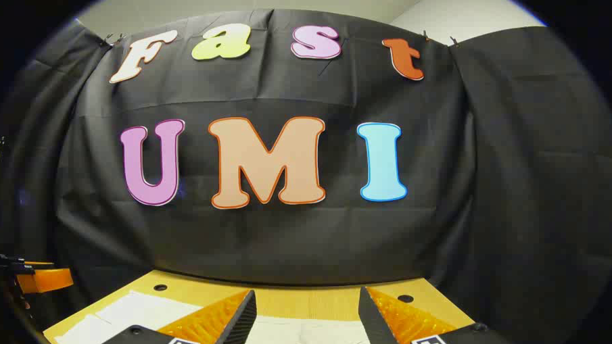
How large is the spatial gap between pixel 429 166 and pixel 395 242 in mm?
318

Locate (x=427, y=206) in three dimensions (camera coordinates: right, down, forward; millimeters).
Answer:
(414, 121, 649)

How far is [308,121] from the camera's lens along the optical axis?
64.9 centimetres

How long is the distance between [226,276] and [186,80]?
78.6 cm

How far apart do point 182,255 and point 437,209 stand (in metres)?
0.923

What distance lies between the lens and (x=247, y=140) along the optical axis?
0.626 metres

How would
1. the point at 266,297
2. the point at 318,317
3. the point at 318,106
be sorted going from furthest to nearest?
the point at 318,106 > the point at 266,297 > the point at 318,317

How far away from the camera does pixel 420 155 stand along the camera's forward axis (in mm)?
678

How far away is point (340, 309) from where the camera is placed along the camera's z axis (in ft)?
1.577

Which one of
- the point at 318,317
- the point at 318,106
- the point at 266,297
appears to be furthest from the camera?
the point at 318,106

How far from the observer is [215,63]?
0.637 meters

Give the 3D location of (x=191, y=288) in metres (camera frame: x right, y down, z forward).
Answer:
(-0.385, 0.420, 0.538)

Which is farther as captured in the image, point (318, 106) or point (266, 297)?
point (318, 106)

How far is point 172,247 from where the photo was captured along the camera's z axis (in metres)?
0.608

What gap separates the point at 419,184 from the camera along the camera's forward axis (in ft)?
2.163

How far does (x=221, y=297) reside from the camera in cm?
51.8

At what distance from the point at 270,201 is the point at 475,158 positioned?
0.802 m

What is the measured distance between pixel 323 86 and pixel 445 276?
917 millimetres

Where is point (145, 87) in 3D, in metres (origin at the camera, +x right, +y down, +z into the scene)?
(-0.575, -0.377, 0.568)

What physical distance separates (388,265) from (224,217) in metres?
0.566

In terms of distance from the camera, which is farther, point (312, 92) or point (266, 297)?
point (312, 92)

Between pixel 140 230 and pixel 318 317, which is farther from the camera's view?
pixel 140 230

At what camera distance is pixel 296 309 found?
0.485m
